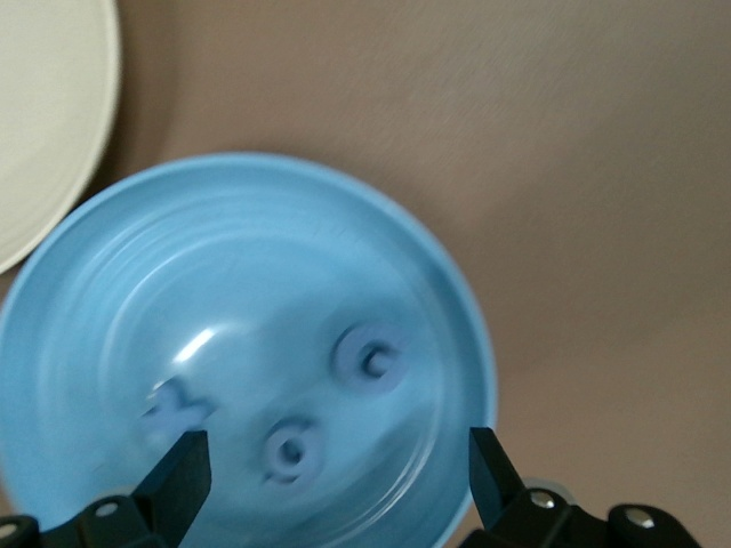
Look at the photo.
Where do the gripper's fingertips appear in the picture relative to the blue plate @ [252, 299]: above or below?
below
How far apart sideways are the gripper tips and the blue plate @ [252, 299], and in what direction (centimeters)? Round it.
4 to the left
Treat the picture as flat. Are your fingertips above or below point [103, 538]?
above
